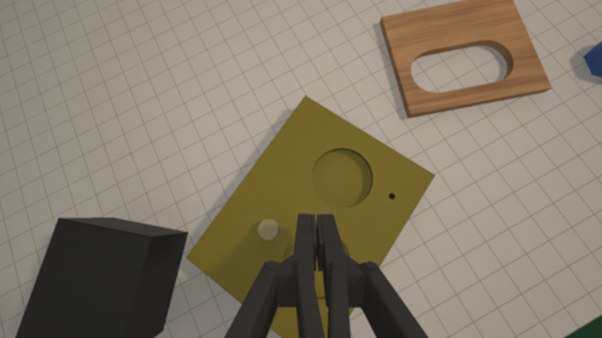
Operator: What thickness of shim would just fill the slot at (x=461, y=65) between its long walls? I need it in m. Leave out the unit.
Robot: 0.041
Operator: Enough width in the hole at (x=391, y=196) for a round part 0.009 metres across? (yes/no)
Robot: No
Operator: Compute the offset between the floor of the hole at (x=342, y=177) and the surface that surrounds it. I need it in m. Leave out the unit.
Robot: 0.007
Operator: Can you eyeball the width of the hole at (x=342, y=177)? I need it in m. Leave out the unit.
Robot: 0.047
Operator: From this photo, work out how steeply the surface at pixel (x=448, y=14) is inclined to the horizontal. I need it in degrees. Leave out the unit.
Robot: 0
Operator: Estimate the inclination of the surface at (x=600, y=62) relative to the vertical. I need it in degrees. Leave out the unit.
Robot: 0
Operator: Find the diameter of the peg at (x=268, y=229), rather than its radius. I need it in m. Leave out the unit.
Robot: 0.015
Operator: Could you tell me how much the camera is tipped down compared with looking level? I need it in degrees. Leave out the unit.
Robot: 79
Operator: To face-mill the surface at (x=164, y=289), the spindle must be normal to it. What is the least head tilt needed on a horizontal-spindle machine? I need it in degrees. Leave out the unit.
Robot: 0
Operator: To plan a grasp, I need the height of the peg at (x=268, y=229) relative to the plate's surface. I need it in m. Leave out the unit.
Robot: 0.010
